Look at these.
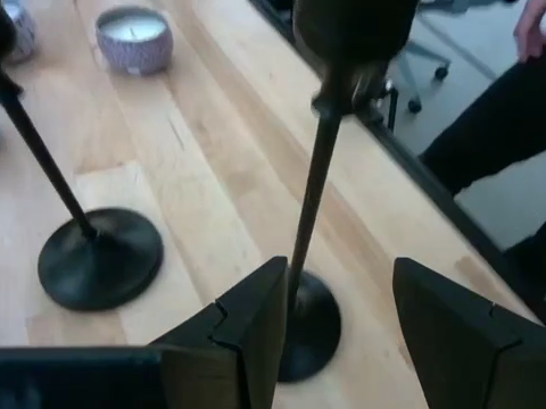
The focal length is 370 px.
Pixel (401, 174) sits 327 millimetres from the camera.
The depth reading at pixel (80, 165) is 309 millimetres.
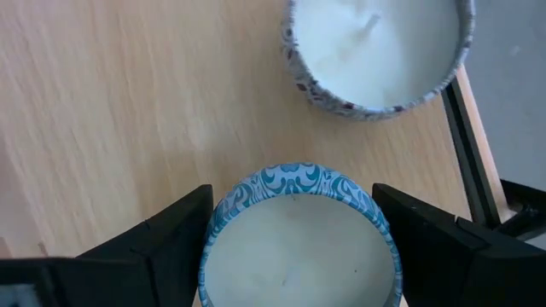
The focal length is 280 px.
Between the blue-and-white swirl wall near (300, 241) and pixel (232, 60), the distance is 84 millimetres.
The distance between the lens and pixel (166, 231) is 70 millimetres.
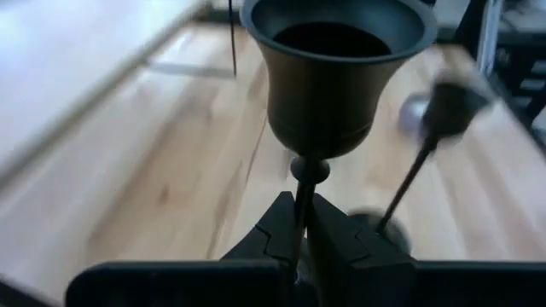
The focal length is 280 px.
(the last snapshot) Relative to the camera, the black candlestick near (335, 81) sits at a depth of 64 millimetres.
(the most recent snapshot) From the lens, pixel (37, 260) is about 277 millimetres away.
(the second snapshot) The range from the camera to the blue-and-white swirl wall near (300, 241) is 85 millimetres.
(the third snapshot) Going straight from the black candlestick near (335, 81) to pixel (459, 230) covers 343 millimetres.
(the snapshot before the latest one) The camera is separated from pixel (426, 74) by 95 millimetres.
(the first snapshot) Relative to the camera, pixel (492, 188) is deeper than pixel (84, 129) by 1064 millimetres.
